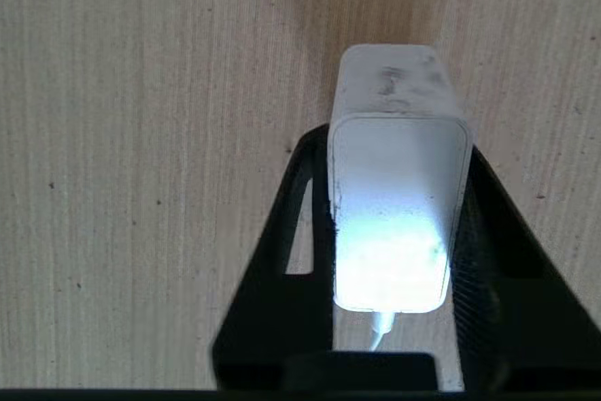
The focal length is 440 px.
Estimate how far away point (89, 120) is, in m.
0.16
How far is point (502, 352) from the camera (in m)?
0.07
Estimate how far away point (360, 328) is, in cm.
16.9
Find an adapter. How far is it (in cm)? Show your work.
Location: (397, 183)
Edges: (328, 189), (464, 189)
Size in the image = 464 - 328 = 136 px
True size ~ 3.0 cm
Depth = focal length * true size / size in the image = 440 * 3.0 / 136 = 9.7 cm
